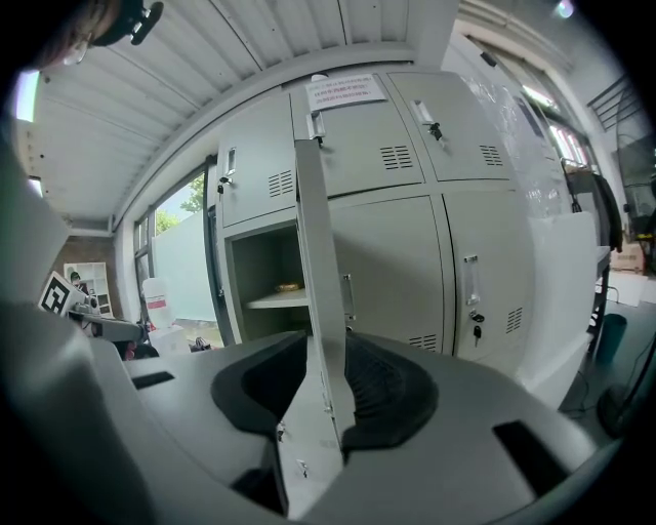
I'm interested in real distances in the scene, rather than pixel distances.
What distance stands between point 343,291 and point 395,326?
14.3cm

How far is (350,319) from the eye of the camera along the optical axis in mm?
336

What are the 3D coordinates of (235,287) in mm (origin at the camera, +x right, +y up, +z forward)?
(-277, -89, 427)

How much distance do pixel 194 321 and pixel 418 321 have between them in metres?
2.357

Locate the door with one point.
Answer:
(314, 256)

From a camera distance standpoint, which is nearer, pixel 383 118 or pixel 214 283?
pixel 383 118

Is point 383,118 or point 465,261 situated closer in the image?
point 465,261

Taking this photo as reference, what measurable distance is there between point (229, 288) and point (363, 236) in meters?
0.403

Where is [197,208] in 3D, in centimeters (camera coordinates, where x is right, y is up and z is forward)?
(-147.4, 56.7, 142.1)

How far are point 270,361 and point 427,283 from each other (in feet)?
1.125

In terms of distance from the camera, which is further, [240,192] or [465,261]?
[240,192]

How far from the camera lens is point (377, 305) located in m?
0.325

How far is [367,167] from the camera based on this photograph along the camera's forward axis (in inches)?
12.57

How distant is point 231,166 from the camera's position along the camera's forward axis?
40.5 cm

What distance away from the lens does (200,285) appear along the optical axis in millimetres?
1443

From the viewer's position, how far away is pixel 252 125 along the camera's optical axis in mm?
385

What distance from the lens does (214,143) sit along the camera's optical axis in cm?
114.8

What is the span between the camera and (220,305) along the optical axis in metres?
1.278
